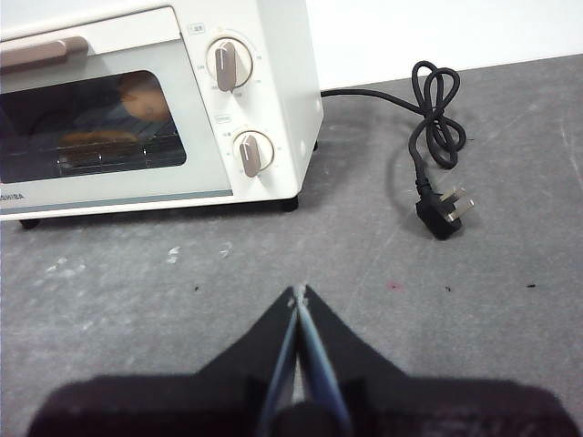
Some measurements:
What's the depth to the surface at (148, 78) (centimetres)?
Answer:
34.0 cm.
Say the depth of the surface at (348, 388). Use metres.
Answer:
0.069 m.
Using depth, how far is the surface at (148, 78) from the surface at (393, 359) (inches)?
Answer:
11.2 in.
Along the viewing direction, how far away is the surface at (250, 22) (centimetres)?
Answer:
30.2 cm.
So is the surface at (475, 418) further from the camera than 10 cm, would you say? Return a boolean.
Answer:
False
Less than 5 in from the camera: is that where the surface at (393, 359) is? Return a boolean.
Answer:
False
